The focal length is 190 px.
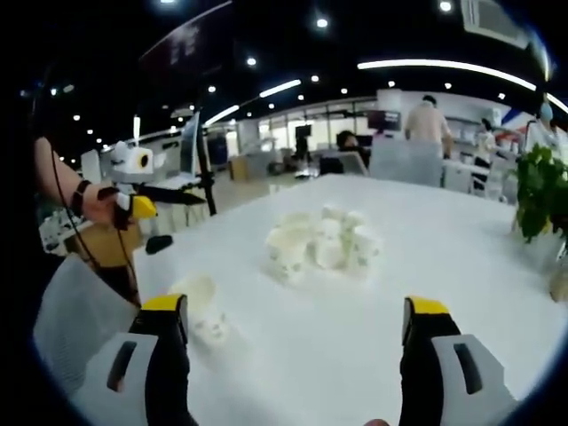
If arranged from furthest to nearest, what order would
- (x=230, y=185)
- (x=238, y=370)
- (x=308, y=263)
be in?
(x=230, y=185) > (x=308, y=263) > (x=238, y=370)

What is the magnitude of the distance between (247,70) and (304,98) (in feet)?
8.052

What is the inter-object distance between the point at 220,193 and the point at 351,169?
338.2 cm

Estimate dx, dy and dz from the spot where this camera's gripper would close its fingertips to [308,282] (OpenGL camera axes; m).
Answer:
(0.015, -0.061, -0.187)

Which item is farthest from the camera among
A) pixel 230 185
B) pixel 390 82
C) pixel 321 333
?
pixel 230 185

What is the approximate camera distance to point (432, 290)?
23.7 cm

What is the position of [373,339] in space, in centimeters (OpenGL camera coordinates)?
(10.3, -15.9, -18.8)

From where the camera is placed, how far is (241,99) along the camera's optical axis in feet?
15.164

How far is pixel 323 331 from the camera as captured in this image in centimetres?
21.6

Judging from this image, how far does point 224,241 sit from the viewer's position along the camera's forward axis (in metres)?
0.483

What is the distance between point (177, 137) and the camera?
4.834m

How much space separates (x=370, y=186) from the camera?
89.1 centimetres

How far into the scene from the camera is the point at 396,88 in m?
3.484

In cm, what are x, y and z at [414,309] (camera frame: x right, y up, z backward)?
(6.3, -4.9, -7.4)

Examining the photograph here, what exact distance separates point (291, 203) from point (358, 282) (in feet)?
1.571

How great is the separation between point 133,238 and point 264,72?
4084mm

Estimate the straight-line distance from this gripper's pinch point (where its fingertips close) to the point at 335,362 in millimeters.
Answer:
130

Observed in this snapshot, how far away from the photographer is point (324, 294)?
28.3 cm

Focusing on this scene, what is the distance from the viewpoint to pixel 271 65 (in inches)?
119.87

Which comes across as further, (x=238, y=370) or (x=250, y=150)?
(x=250, y=150)

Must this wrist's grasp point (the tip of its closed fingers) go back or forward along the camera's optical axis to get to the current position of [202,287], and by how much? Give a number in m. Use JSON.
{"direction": "forward", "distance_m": 0.065}

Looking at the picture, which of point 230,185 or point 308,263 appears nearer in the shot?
point 308,263

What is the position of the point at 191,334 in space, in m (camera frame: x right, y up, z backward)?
(-0.151, -0.175, -0.209)

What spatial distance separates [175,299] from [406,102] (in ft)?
17.438

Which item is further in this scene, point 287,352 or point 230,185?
point 230,185

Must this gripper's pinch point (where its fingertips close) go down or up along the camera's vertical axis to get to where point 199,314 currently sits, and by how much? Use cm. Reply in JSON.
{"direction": "down", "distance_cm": 5.1}

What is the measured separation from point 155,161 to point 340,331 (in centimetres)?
628.3
